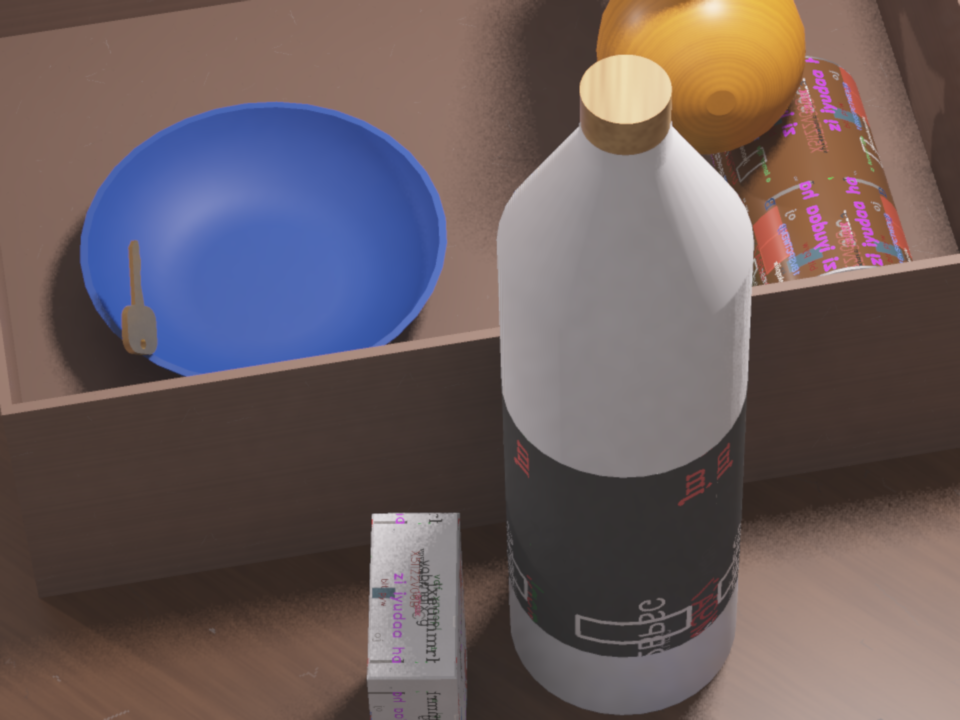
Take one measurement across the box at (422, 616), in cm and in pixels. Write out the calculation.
Actual size ~ 3.5 cm
Opposite edges: (369, 616), (464, 616)
Size in the image = 464 - 369 = 95 px
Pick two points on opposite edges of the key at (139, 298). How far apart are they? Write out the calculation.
Actual size ~ 4.5 cm
Opposite edges: (139, 243), (139, 354)
Size in the image = 354 - 243 = 111 px
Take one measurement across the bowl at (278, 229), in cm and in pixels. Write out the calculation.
Actual size ~ 15.0 cm
Opposite edges: (80, 261), (441, 204)
Size in the image = sqrt((441 - 80)**2 + (261 - 204)**2) = 365 px
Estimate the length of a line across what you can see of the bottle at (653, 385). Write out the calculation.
Actual size ~ 8.6 cm
Opposite edges: (502, 385), (746, 385)
Size in the image = 746 - 502 = 244 px
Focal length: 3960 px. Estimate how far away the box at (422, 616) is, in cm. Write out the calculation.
Depth = focal length * actual size / size in the image = 3960 * 3.5 / 95 = 145.9 cm
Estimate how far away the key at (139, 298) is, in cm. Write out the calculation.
Depth = focal length * actual size / size in the image = 3960 * 4.5 / 111 = 160.5 cm
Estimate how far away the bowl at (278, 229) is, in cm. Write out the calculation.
Depth = focal length * actual size / size in the image = 3960 * 15.0 / 365 = 162.7 cm
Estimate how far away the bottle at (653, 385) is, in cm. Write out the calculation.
Depth = focal length * actual size / size in the image = 3960 * 8.6 / 244 = 139.6 cm
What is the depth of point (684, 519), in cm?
142.2
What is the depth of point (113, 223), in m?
1.639
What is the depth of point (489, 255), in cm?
165.1
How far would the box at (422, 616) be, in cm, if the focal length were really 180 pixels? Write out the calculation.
Depth = focal length * actual size / size in the image = 180 * 3.5 / 95 = 6.6 cm
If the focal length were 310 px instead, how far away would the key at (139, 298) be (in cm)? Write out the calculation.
Depth = focal length * actual size / size in the image = 310 * 4.5 / 111 = 12.6 cm
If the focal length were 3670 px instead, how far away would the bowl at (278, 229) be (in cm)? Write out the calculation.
Depth = focal length * actual size / size in the image = 3670 * 15.0 / 365 = 150.8 cm
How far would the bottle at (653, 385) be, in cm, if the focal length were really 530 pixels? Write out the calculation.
Depth = focal length * actual size / size in the image = 530 * 8.6 / 244 = 18.7 cm
